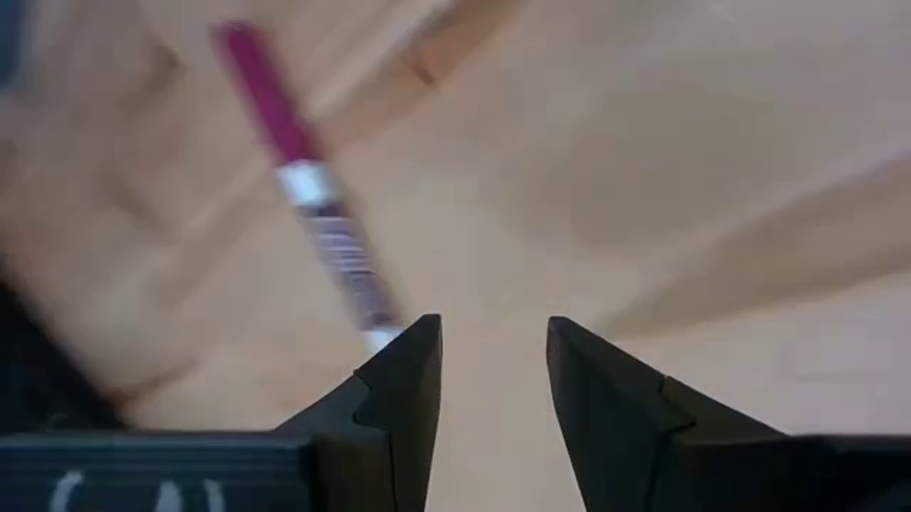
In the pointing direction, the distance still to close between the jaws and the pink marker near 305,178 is 62 mm.
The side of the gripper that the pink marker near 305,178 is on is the left.
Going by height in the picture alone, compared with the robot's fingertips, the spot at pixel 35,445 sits lower.
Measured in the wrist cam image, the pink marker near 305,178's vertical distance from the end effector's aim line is 28 mm up.
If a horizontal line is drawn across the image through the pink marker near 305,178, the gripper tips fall below it.
